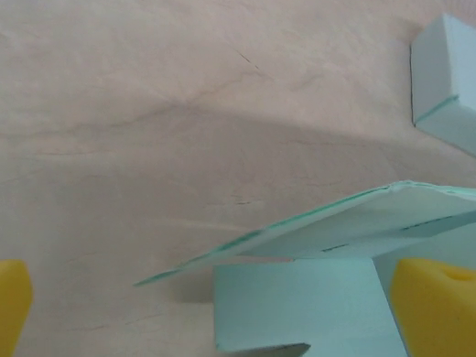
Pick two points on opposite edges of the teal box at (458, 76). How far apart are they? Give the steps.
Real span ≈ 11.4 cm
Edges: (458, 20), (458, 146)
Span in the image = 146 - 20 = 126 px
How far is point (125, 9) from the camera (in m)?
0.26
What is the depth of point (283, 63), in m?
0.28
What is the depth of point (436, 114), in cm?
28.2
